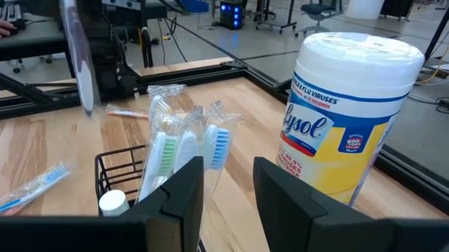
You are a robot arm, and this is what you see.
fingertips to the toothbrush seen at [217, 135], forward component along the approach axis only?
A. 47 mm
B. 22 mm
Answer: A.
